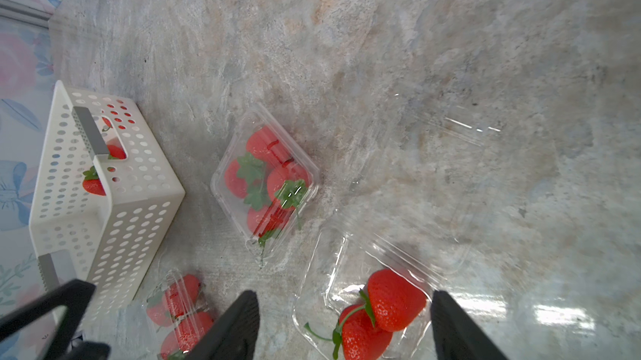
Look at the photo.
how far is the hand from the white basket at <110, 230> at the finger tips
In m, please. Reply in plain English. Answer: Straight-line range from the fingertips to the white basket at <110, 230>: 0.334 metres.
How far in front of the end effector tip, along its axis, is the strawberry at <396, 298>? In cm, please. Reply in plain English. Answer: The gripper's remaining advance to be level with the strawberry at <396, 298> is 5.6 centimetres.
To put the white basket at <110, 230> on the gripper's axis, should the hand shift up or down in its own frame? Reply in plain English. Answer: To aim directly at the white basket at <110, 230>, the end effector must shift, in its own frame, down.
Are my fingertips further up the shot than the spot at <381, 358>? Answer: Yes.
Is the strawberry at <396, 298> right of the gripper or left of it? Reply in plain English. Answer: Relative to the end effector, the strawberry at <396, 298> falls on the right.
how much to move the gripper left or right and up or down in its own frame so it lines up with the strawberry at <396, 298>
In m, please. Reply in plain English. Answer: In the end effector's frame, pointing the fingers straight at the strawberry at <396, 298> calls for a shift of 0.032 metres right and 0.072 metres down.
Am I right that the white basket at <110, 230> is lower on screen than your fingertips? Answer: No.
